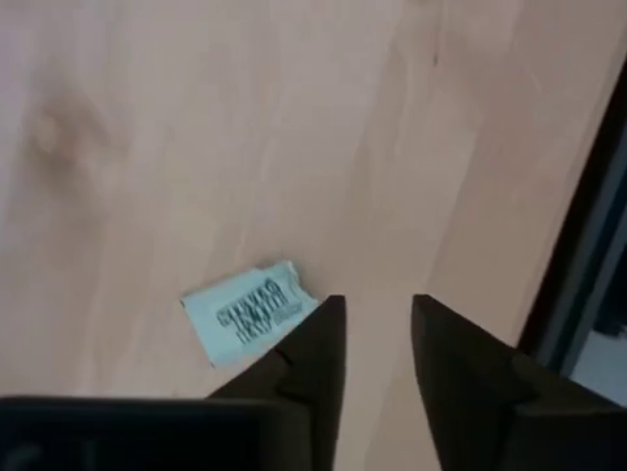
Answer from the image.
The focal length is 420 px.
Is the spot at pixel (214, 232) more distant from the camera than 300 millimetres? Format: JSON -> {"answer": false}
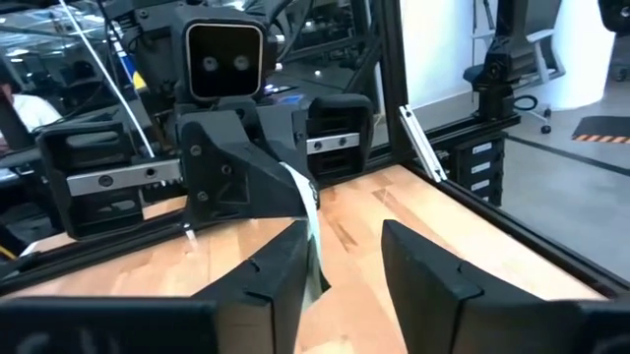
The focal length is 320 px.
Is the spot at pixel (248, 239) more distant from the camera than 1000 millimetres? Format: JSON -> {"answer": false}
